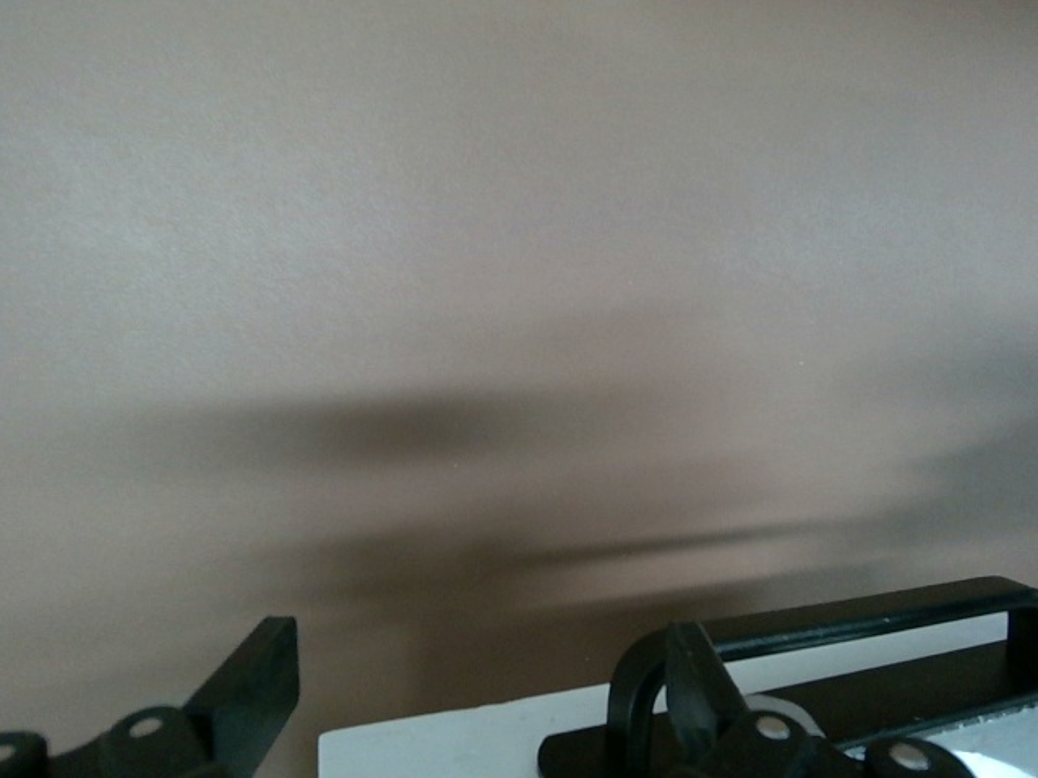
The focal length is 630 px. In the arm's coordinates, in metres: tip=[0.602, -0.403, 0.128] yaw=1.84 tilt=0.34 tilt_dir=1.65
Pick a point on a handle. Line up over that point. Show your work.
Handle: at (876, 626)
Where the gripper would land: (404, 488)
Error right in the picture ≈ 0.118 m
Error up in the picture ≈ -0.014 m
Picture right, in the arm's axes = (cos(yaw), sin(yaw)) = (cos(1.84), sin(1.84)) = (-0.266, 0.964)
Picture up, in the arm's axes = (-sin(yaw), cos(yaw)) = (-0.964, -0.266)
Move = error right × picture right + error up × picture up = 0.118 × (-0.266, 0.964) + (-0.014) × (-0.964, -0.266) = (-0.018, 0.117) m
New position = tip + move = (0.602, -0.403) + (-0.018, 0.117) = (0.584, -0.286) m
Distance to move = √((-0.018)² + 0.117²) = 0.118 m
Already lined up (within 0.02 m)? 0.118 ≥ 0.02, so no
